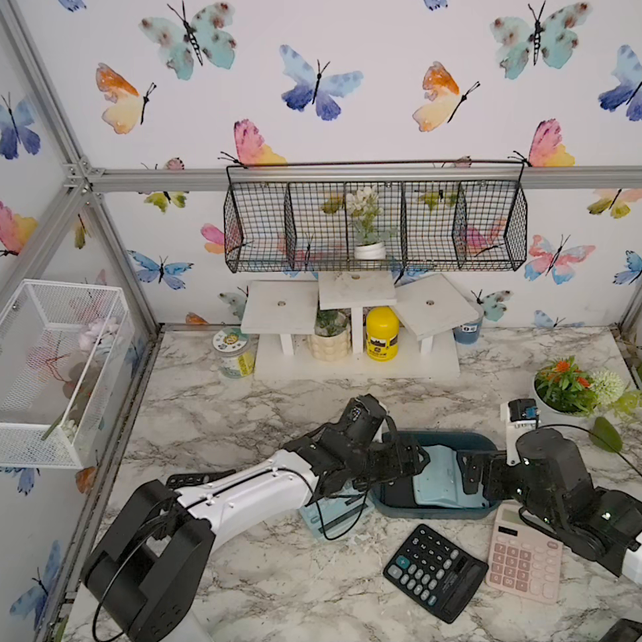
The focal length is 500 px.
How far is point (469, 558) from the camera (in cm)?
85.2
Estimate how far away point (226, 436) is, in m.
1.041
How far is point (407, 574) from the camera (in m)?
0.842
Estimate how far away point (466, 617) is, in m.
0.818
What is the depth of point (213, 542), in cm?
46.3
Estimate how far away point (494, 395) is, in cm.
110.8
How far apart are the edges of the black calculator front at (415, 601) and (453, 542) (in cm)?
11.6
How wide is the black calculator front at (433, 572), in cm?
14.2
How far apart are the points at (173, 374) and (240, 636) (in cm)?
59.8
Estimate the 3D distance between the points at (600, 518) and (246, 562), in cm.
59.2
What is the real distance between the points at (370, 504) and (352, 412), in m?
0.282
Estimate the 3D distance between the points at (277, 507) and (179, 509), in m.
0.126
